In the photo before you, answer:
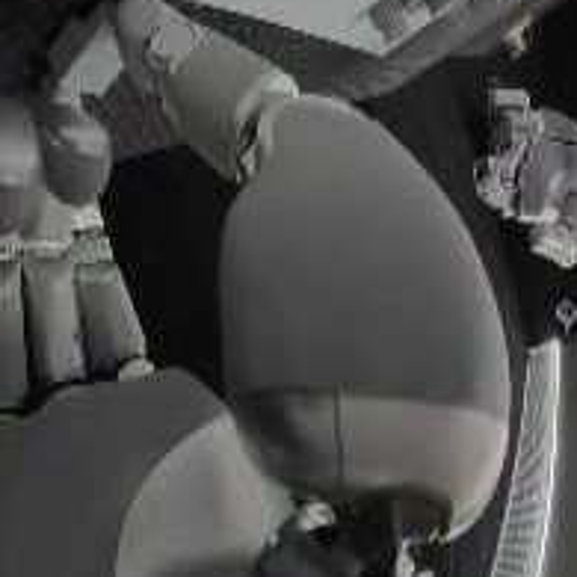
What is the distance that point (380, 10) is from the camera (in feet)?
0.695

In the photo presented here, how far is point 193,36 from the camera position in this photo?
0.089 m

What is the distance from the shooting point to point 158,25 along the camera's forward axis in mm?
90

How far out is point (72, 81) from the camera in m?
0.107

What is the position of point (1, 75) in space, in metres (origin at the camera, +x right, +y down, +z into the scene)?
(-0.094, -0.054, 0.098)

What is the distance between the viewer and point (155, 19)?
0.091 m

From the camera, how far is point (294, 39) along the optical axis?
216 mm

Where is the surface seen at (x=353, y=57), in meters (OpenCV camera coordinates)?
(0.066, -0.159, 0.336)

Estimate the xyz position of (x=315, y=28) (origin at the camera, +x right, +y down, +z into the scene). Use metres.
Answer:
(0.020, -0.112, 0.202)

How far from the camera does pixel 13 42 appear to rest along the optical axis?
0.290ft

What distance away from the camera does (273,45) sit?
206 millimetres

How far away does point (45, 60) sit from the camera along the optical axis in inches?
4.15
